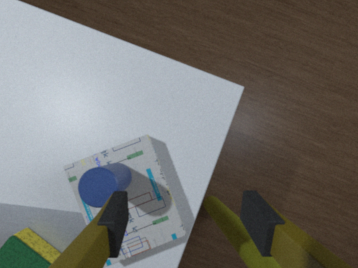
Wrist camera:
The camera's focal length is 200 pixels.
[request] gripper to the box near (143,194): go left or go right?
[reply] Left
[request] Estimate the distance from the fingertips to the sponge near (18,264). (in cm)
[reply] 28.1 cm
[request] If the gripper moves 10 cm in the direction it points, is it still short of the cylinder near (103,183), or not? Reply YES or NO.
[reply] NO
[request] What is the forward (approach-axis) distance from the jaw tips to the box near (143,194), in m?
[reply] 0.143 m
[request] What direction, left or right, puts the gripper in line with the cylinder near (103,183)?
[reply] Left
